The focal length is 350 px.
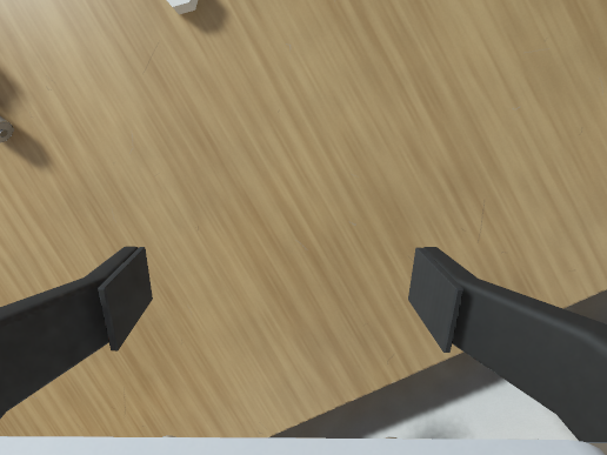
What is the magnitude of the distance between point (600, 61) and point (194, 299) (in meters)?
0.238

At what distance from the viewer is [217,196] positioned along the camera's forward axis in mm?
194

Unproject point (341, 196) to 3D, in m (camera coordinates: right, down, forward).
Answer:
(0.020, -0.016, 0.191)

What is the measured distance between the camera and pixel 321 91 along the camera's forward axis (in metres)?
0.184

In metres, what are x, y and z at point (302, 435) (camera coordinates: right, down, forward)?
(-0.001, 0.160, 0.261)

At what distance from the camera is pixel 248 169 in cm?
19.1

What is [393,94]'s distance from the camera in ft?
0.600

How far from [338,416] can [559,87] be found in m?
0.246

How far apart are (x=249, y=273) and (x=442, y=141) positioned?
0.124 meters

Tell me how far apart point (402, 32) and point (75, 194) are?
7.91 inches

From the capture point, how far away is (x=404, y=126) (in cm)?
18.5

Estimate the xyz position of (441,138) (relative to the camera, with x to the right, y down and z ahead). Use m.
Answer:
(0.069, -0.045, 0.184)

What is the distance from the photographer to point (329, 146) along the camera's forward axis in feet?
0.616

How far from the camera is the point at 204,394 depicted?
0.689 ft

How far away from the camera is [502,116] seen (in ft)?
0.596

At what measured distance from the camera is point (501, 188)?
7.32 inches

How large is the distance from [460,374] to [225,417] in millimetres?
159
